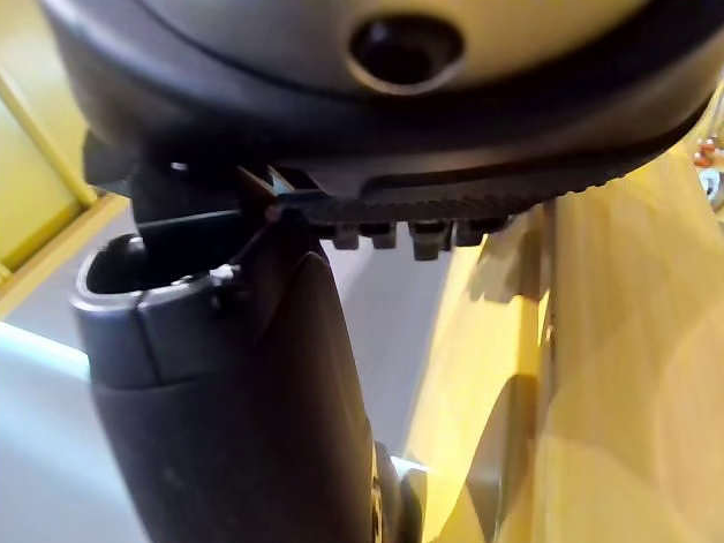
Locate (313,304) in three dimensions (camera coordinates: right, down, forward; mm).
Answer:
(-9, 6, 65)

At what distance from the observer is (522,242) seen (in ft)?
0.383

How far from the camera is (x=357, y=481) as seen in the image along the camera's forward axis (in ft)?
0.248

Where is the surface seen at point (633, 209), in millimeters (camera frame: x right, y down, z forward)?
(93, -21, 117)

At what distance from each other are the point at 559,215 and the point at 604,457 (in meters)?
0.070

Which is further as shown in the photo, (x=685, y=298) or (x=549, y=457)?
(x=685, y=298)

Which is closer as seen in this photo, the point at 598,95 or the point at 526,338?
the point at 598,95

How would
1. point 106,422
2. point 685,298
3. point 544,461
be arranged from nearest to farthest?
point 106,422 < point 544,461 < point 685,298

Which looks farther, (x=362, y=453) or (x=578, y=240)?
(x=578, y=240)

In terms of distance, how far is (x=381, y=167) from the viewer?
6.4 centimetres

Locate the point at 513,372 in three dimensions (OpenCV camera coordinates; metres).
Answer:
(0.041, 0.028, 0.093)

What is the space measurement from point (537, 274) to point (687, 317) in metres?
0.039

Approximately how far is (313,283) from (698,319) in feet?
0.341

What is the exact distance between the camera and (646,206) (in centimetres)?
11.8

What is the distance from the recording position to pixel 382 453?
0.103 meters

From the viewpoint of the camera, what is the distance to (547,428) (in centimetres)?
7.7

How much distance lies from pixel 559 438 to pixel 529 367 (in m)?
0.019

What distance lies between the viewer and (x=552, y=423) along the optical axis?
7.7 cm

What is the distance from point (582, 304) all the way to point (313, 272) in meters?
0.076

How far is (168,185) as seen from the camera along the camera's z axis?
0.208ft

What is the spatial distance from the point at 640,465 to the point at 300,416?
0.239 feet

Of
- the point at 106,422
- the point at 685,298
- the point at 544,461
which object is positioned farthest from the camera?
the point at 685,298

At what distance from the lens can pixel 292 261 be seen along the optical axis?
0.062m
